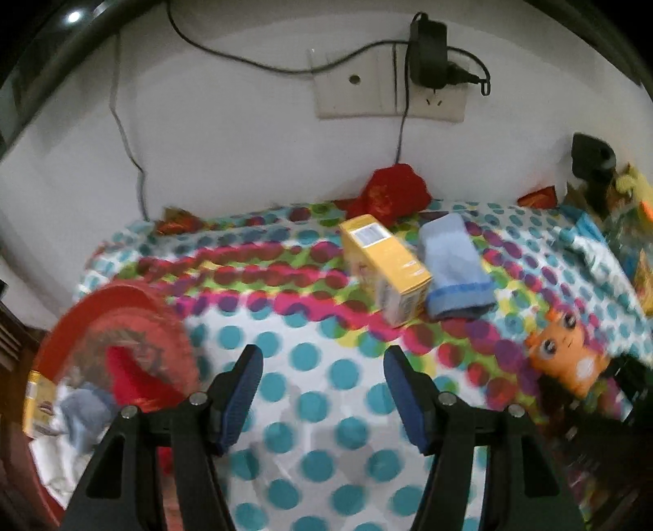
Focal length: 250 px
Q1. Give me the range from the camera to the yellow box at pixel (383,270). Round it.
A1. 17 cm

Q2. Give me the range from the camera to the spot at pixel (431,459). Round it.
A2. 13 cm

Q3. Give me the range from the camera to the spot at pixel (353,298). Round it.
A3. 22 cm

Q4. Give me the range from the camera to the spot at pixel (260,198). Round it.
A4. 31 cm

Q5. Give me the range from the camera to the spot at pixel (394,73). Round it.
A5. 18 cm

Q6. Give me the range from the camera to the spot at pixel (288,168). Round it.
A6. 28 cm

